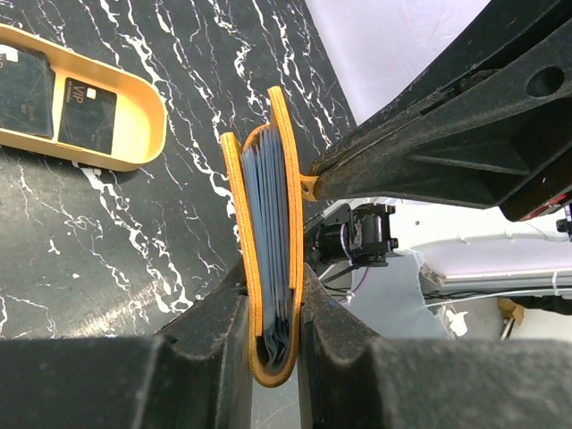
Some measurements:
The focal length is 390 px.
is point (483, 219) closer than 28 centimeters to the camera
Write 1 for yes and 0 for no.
0
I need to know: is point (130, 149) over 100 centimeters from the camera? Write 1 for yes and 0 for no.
0
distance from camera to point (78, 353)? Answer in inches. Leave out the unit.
1.3
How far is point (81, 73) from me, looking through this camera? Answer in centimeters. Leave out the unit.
40.9
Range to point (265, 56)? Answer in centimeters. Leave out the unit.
63.7
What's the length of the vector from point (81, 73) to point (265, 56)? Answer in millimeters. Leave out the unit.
313
